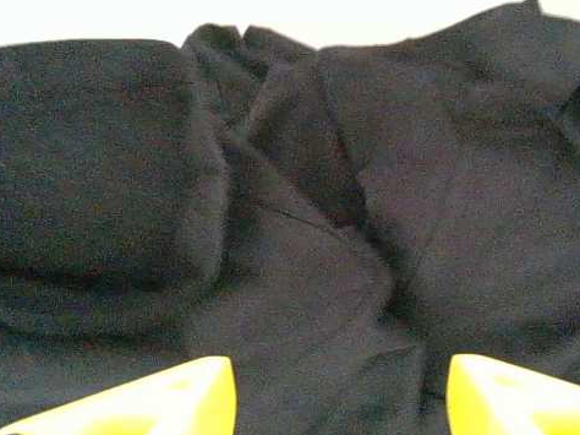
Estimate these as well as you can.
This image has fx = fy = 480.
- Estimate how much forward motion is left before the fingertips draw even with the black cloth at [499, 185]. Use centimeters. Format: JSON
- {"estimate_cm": 14}
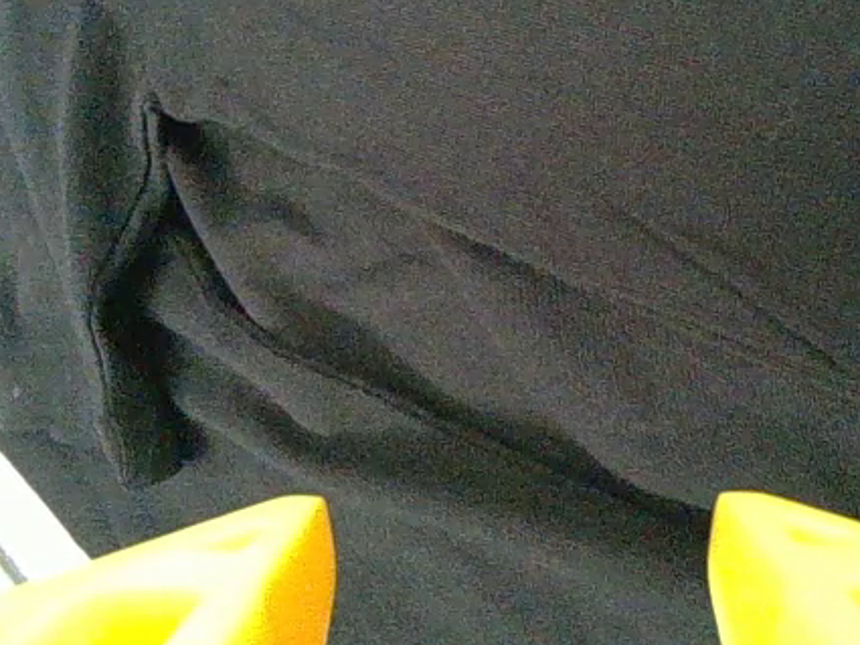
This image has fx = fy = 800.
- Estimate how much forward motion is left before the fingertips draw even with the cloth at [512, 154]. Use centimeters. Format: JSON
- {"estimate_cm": 8}
